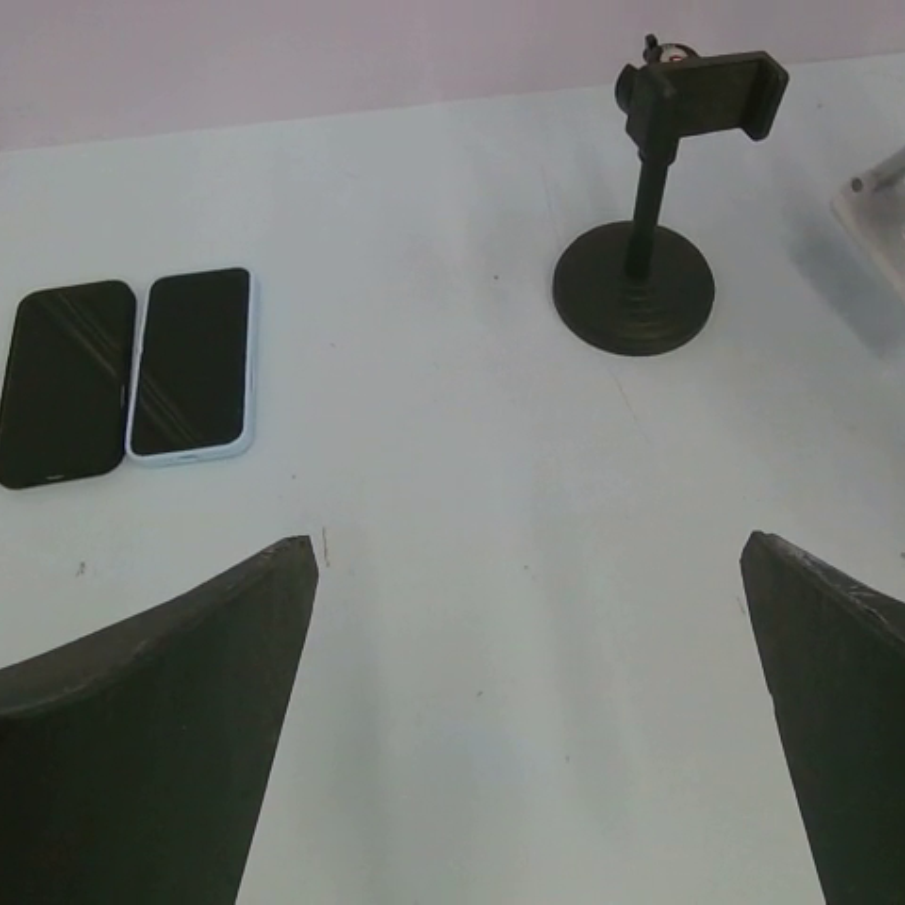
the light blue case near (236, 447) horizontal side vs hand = left
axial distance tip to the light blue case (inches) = 8
